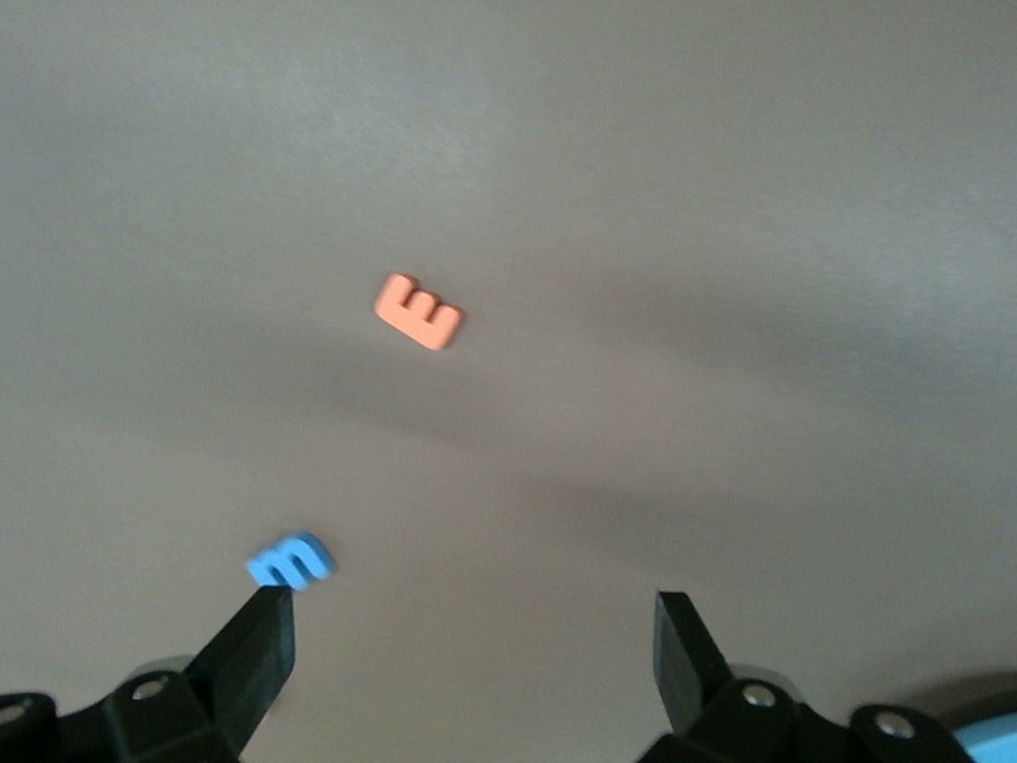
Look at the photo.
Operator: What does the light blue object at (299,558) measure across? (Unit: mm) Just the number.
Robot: 26
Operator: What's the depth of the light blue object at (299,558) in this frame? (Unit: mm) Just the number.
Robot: 301
